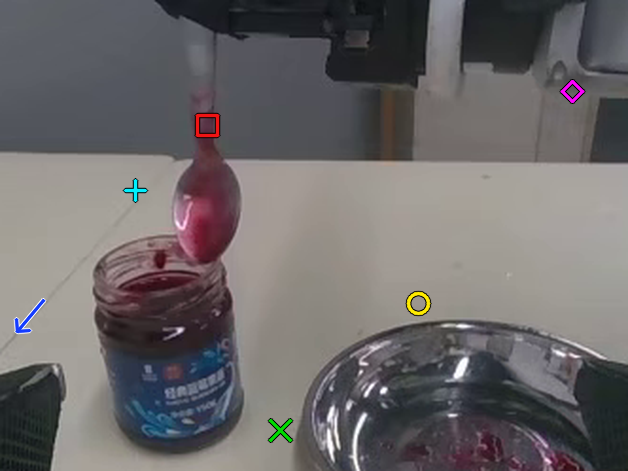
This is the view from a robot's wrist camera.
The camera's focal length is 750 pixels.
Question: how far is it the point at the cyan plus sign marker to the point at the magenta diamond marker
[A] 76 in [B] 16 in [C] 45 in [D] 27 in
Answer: B

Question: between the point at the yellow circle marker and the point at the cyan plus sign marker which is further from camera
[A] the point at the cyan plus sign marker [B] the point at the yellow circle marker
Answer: A

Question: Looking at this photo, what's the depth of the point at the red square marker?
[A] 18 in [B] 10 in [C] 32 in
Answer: B

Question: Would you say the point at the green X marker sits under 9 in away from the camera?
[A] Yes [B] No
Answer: B

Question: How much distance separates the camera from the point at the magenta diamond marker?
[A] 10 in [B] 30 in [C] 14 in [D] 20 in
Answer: A

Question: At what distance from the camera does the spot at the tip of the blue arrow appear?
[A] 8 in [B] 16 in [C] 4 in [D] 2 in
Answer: B

